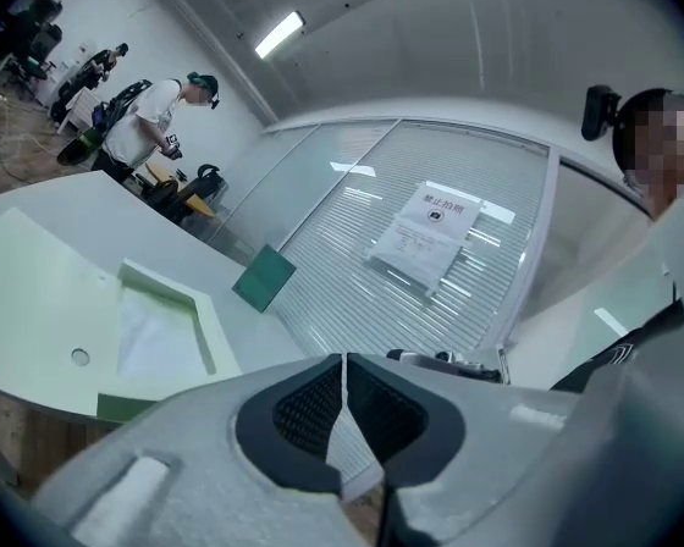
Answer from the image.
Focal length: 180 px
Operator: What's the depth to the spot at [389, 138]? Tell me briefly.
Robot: Maybe 115.9 cm.
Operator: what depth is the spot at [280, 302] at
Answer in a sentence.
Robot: It's 95.7 cm away.
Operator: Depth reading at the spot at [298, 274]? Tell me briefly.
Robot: Estimated at 98.5 cm.
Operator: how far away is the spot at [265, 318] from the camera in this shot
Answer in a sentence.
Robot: The camera is 76.7 cm from the spot at [265, 318].
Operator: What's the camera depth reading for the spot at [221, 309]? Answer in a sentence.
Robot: That's 56.8 cm.
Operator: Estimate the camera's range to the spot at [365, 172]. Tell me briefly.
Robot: 109.1 cm from the camera.
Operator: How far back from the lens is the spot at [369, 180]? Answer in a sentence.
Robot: That's 104.9 cm.
